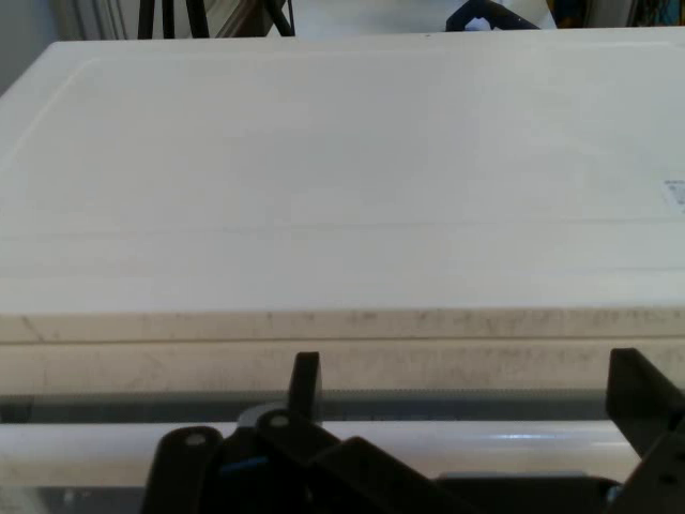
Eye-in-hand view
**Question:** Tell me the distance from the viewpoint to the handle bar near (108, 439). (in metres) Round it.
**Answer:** 0.24 m

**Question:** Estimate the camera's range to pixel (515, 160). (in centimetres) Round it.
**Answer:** 35 cm

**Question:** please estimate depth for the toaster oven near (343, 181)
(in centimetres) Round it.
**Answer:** 34 cm

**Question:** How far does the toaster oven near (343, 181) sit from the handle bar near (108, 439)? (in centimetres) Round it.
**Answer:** 17 cm

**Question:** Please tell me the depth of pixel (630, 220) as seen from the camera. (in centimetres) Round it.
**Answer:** 30 cm

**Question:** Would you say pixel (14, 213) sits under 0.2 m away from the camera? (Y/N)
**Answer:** N

